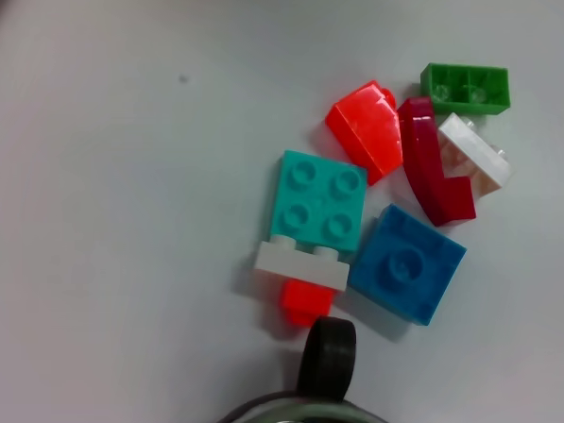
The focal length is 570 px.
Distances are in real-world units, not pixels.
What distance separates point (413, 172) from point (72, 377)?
137mm

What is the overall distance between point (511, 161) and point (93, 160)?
0.16m

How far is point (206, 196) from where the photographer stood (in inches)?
8.06

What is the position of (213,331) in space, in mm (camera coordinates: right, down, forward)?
(-23, 41, 196)

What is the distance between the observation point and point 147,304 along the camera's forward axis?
0.20 m

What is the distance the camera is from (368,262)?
7.90 inches

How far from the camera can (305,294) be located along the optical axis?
0.19 metres

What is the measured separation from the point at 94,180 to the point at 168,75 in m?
0.05

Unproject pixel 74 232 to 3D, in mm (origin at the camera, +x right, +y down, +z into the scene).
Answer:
(-70, 7, 196)

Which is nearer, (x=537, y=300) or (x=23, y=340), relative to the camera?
(x=23, y=340)

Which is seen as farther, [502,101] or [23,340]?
[502,101]

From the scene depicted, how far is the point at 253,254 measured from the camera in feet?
0.67

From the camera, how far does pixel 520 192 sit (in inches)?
8.79

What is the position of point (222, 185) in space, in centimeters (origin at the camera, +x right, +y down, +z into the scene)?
(-2.1, -0.9, 20.6)

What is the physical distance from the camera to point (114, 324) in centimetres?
19.2

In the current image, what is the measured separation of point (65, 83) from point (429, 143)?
5.16 inches

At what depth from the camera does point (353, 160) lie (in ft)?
0.70

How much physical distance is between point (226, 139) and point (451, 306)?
0.10m

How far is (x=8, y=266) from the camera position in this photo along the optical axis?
19.0cm

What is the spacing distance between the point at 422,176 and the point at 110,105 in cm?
11.5
